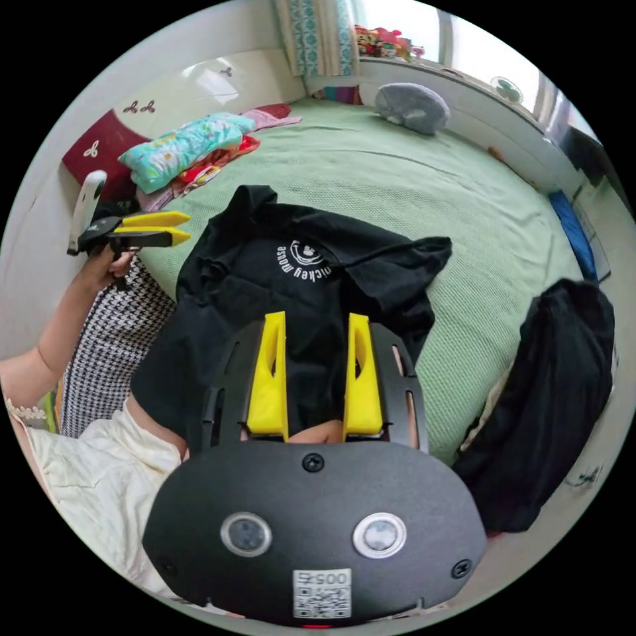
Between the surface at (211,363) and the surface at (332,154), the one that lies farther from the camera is the surface at (332,154).
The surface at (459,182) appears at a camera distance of 448 mm.
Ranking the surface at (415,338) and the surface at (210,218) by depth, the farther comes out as the surface at (210,218).
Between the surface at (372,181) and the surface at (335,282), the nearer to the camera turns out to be the surface at (335,282).
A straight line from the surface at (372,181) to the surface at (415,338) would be 464 mm long.
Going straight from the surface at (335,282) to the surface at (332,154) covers 547 mm.
